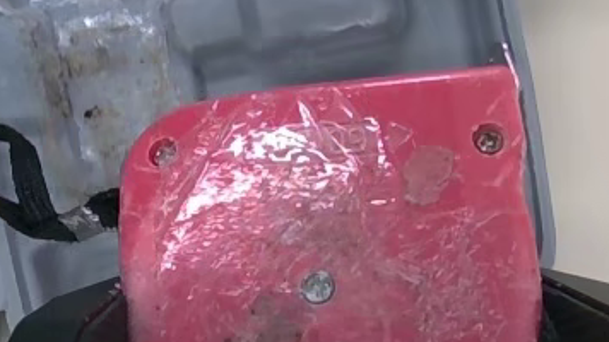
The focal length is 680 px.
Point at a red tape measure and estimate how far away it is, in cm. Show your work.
Pixel: (329, 313)
Edges: (129, 311), (540, 269)
Size in the image = sqrt((540 - 129)^2 + (311 - 269)^2) = 413 px
True size: about 5.5 cm
Distance from the camera = focal length * true size / size in the image = 680 * 5.5 / 413 = 9.1 cm
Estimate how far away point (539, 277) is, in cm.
9.0
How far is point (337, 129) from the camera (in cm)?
9.2
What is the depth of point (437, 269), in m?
0.09
